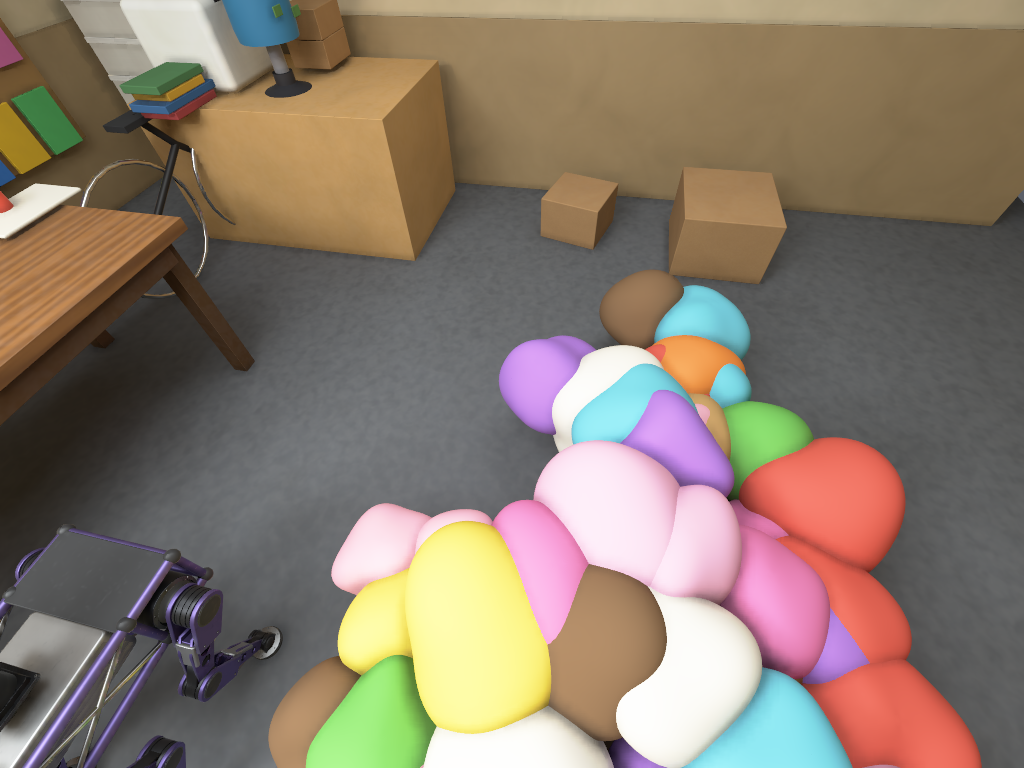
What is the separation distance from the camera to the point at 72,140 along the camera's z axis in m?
2.787

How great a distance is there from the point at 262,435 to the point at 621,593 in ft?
5.458

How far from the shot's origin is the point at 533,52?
255.6 centimetres

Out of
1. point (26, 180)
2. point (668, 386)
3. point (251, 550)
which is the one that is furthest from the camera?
point (26, 180)

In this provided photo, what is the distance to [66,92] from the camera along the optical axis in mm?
2787

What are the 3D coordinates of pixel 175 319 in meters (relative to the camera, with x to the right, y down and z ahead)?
(-1.810, -0.347, 2.438)

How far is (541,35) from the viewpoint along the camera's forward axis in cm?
248.7

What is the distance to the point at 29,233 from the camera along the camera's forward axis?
5.344 ft

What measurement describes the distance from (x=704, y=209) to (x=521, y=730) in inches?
91.88

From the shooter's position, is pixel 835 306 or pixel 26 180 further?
pixel 26 180

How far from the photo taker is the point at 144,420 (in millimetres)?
2023

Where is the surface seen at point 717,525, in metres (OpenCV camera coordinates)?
(0.472, 0.325, 1.041)

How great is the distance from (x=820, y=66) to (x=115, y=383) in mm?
3850

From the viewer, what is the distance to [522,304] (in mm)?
2428

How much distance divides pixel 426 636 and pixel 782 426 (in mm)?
1169

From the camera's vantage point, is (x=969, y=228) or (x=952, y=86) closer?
(x=952, y=86)

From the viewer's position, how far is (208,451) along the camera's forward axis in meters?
1.911

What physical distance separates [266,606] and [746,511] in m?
1.581

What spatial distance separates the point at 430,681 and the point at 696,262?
228.7 cm

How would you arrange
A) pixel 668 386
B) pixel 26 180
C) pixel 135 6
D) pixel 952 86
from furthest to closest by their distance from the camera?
pixel 26 180 > pixel 952 86 > pixel 135 6 > pixel 668 386

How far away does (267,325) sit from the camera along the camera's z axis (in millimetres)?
2387

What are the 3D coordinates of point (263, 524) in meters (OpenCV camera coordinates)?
(-0.933, 0.528, 1.702)

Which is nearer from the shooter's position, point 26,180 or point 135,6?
point 135,6
